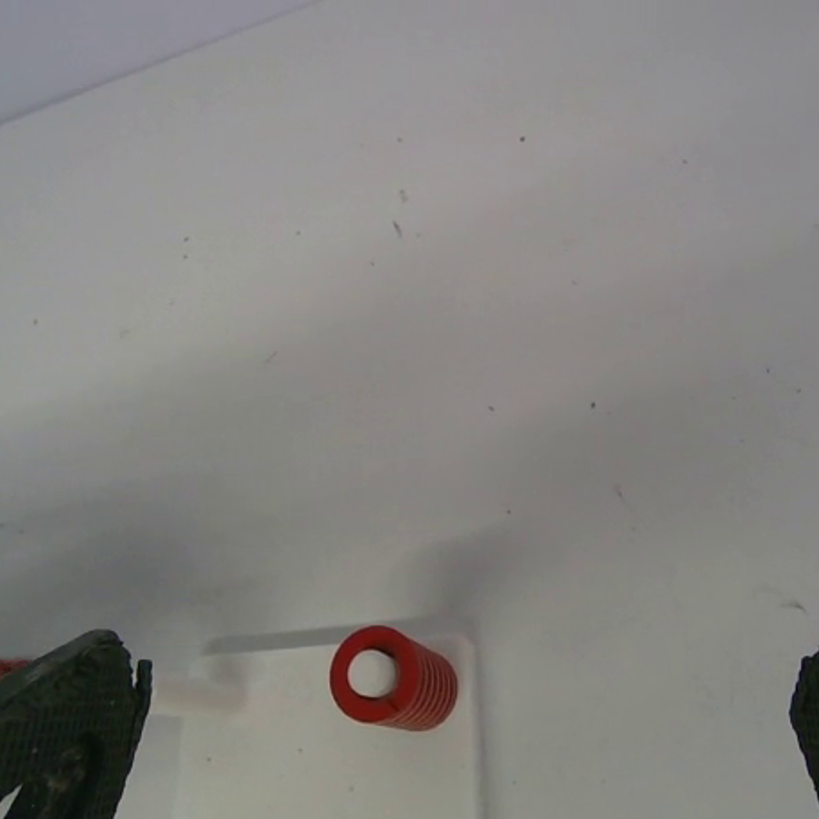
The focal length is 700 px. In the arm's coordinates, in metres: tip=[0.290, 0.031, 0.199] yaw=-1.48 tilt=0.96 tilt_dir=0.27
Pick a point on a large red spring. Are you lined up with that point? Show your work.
Large red spring: at (416, 699)
Where the gripper would land if lowered straight down: (584, 747)
Gap right in the picture ≈ -0.049 m
Gap up in the picture ≈ 0.013 m
Picture right, in the arm's axes = (cos(yaw), sin(yaw)) = (cos(-1.48), sin(-1.48)) = (0.091, -0.996)
Picture up, in the arm's axes = (-sin(yaw), cos(yaw)) = (0.996, 0.091)
Move = gap right × picture right + gap up × picture up = -0.049 × (0.091, -0.996) + 0.013 × (0.996, 0.091) = (0.008, 0.050) m
New position = tip + move = (0.290, 0.031) + (0.008, 0.050) = (0.298, 0.081) m
Length of the move = √(0.008² + 0.050²) = 0.051 m
Lined up (within 0.02 m)? 0.051 ≥ 0.02, so no
